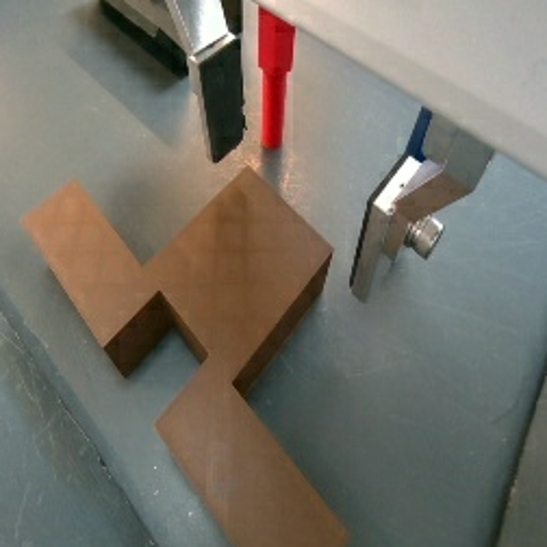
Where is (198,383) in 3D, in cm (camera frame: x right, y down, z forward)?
(-3.1, 3.4, 13.8)

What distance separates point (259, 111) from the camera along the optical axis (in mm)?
249

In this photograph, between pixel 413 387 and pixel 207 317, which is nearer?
pixel 207 317

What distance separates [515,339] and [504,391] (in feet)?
0.086

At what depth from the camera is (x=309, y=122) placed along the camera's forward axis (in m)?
0.247

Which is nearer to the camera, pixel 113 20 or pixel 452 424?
pixel 452 424

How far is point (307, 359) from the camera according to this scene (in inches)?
6.94

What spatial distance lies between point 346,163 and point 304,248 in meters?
0.088

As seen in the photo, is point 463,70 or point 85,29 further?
point 85,29

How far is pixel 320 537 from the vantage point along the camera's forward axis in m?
0.118

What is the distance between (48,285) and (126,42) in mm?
173

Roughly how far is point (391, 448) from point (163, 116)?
0.710ft

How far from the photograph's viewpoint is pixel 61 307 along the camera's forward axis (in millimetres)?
181

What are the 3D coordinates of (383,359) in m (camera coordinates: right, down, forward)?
(0.058, 0.034, 0.178)

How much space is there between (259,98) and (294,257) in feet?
0.432

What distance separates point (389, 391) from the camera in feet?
0.562

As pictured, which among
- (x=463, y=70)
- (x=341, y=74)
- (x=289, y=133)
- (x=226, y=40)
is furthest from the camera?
(x=341, y=74)

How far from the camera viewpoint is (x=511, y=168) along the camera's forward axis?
0.784 feet

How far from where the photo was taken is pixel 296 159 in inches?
9.14

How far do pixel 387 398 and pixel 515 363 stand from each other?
7.4cm

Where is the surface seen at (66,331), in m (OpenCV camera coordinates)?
(-0.109, 0.023, 0.176)

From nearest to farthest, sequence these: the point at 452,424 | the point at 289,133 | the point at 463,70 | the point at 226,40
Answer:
the point at 463,70, the point at 226,40, the point at 452,424, the point at 289,133

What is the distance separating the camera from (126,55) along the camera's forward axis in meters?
0.269
